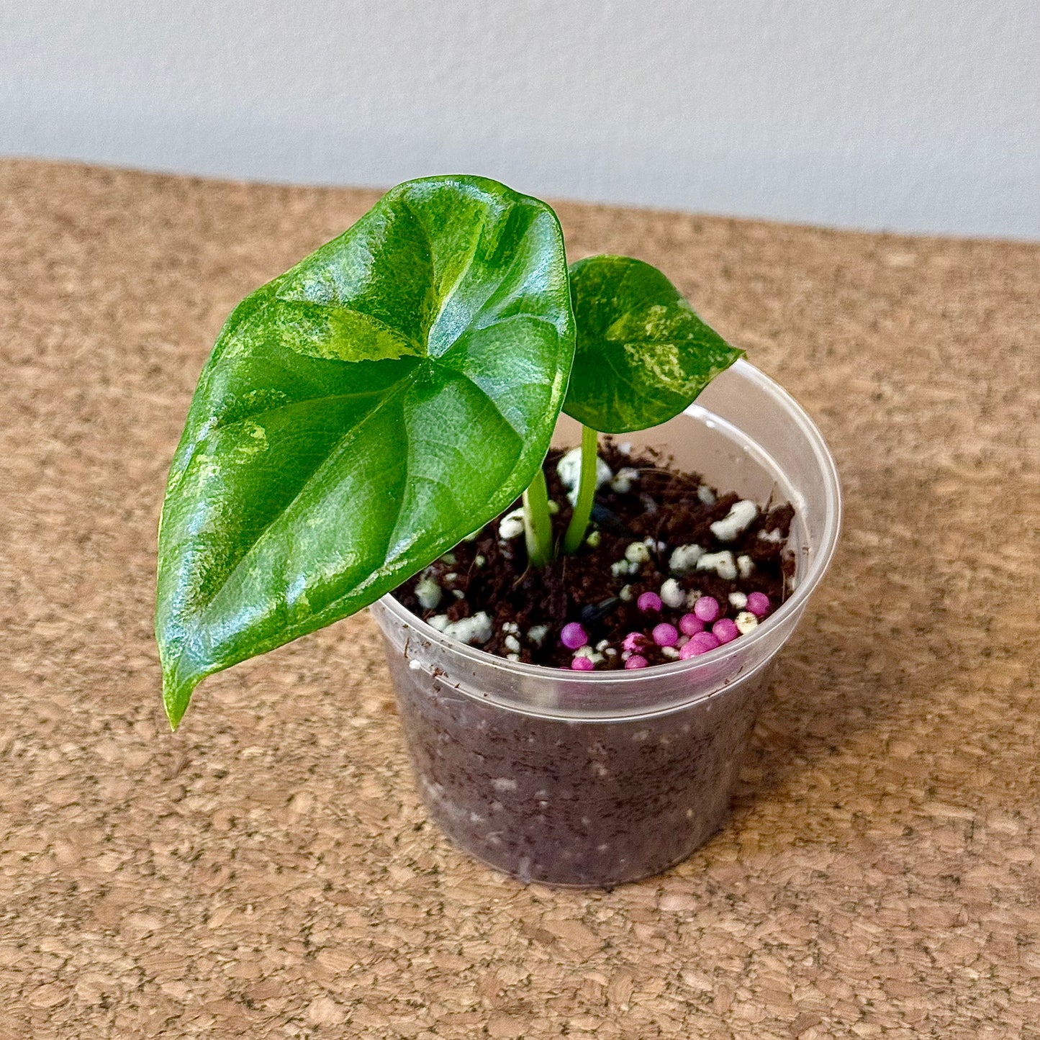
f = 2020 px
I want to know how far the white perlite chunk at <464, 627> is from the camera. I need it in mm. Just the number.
292

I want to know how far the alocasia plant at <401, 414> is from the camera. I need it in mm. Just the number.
250

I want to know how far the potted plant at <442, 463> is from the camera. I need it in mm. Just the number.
242

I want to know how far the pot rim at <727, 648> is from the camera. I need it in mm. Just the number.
271

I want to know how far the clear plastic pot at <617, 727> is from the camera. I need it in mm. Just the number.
281

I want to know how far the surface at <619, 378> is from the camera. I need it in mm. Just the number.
271

